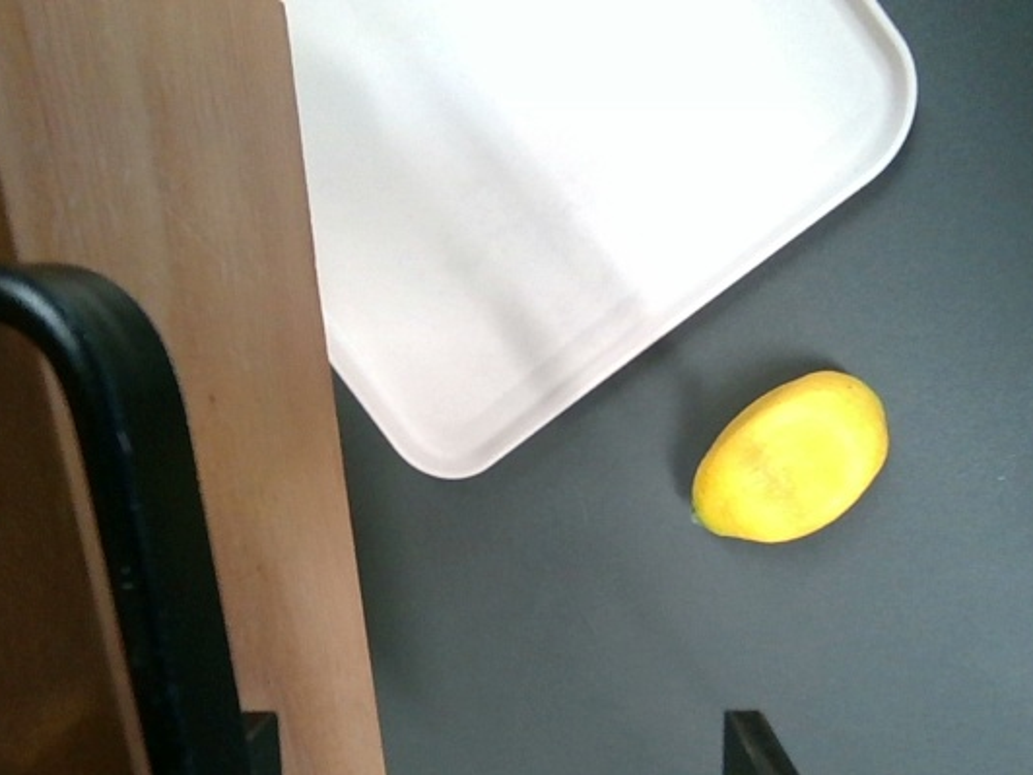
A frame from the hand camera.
If a laser pointer held at the handle put its dot on the yellow lemon, in which direction across the image was it shining, right or left?
(a) right (b) left
(a)
To stretch a string straight from the camera to one object, which needs the longer string, the handle or the yellow lemon?
(a) the handle (b) the yellow lemon
(b)
Does nudging the yellow lemon on its right side, as the camera sees it, move it farther or closer, relative to the handle?
(a) farther (b) closer
(b)
Which direction should the yellow lemon be pushed, toward the camera or away from the camera, so it ends up the same distance from the lens as the handle?
(a) away from the camera (b) toward the camera
(b)
